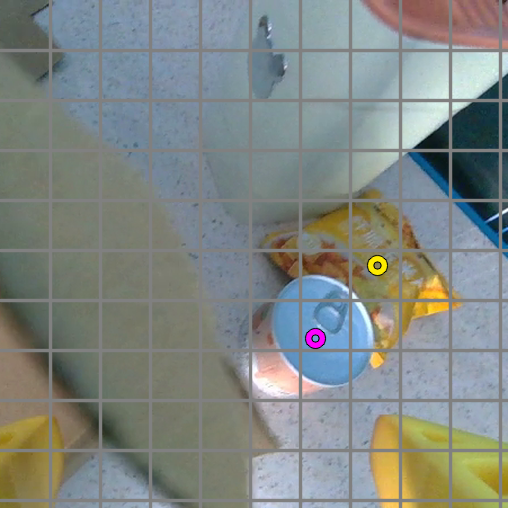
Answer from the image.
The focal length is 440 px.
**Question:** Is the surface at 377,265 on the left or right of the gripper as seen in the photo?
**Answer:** From what I can see, right.

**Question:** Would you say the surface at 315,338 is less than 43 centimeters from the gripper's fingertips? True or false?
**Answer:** True

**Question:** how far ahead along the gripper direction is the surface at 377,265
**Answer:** Something like 25.9 centimeters.

